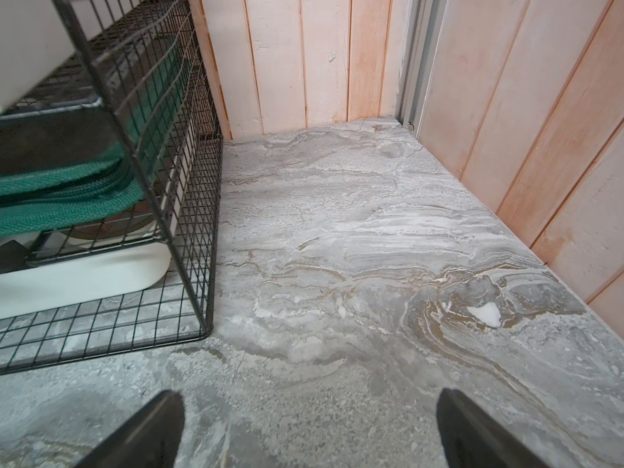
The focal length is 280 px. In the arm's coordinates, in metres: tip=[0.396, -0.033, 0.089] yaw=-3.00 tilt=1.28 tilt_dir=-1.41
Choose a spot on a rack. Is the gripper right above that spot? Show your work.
Rack: at (52, 341)
Spot straight below the gripper: (327, 462)
Offset right in the image ≈ -0.201 m
Offset up in the image ≈ 0.069 m
Image right, in the arm's axes = (cos(yaw), sin(yaw)) = (cos(-3.00), sin(-3.00)) = (-0.990, -0.141)
Image up, in the arm's axes = (-sin(yaw), cos(yaw)) = (0.141, -0.990)
Move = offset right × image right + offset up × image up = -0.201 × (-0.990, -0.141) + 0.069 × (0.141, -0.990) = (0.209, -0.040) m
Target = tip + move = (0.396, -0.033) + (0.209, -0.040) = (0.605, -0.073) m
Length of the move = √(0.209² + (-0.040)²) = 0.213 m
Lined up (within 0.02 m)? 0.213 ≥ 0.02, so no
